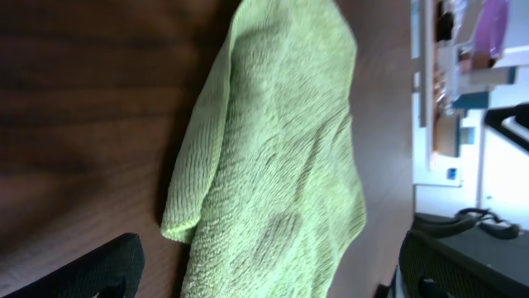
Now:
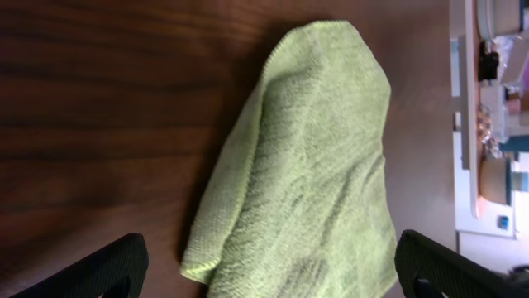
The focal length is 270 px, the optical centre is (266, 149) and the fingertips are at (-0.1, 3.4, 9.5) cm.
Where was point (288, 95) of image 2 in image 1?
[257, 53]
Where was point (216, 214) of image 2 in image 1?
[192, 173]
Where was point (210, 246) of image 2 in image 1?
[189, 205]
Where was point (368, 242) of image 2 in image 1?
[337, 196]
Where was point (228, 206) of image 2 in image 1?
[204, 165]
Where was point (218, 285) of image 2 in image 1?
[200, 243]
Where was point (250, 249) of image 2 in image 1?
[228, 206]
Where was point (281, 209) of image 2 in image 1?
[256, 168]
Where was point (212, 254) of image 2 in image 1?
[191, 213]
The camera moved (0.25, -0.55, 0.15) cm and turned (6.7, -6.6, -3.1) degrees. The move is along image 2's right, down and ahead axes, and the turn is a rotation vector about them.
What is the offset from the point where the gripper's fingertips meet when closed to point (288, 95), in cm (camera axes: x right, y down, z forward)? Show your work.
Same point in image 1: (257, 53)
Lens distortion: small
Without the rotation = (257, 53) rotated by (-6.7, 6.6, 3.1) degrees = (292, 88)
Disparity in y = 88 − 95 = -7 px, too small to triangulate
Depth by eye ≈ 16.1 cm
Right of the camera = (x − centre x) × depth ÷ focal length = (288 − 266) × 16.1 ÷ 270 = 1.3 cm
Down from the camera = (y − centre y) × depth ÷ focal length = (95 − 149) × 16.1 ÷ 270 = -3.2 cm
From the fingertips = (right, down, depth) − fingertips = (1.3, -3.2, 16.1) − (-0.1, 3.4, 9.5) = (1.4, -6.6, 6.6) cm
Between the fingers? no
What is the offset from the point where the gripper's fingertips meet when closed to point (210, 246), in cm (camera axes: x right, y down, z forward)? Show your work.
Same point in image 1: (189, 205)
Lens distortion: small
Without the rotation = (189, 205) rotated by (-6.7, 6.6, 3.1) degrees = (216, 233)
Disparity in y = 233 − 246 = -13 px
Pixels from centre = 233 − 149 = 84 px
Depth = (focal length × move down − pixels from centre × move ahead) ÷ disparity = (270 × (-0.55) − 84 × 0.15) ÷ (-13) = (-148.5 − 12.6) ÷ (-13) = -161.1 ÷ (-13) = 12.4 cm
Right of the camera = (x − centre x) × depth ÷ focal length = (210 − 266) × 12.4 ÷ 270 = -2.6 cm
Down from the camera = (y − centre y) × depth ÷ focal length = (246 − 149) × 12.4 ÷ 270 = 4.5 cm
From the fingertips = (right, down, depth) − fingertips = (-2.6, 4.5, 12.4) − (-0.1, 3.4, 9.5) = (-2.5, 1.1, 2.9) cm
Between the fingers? no
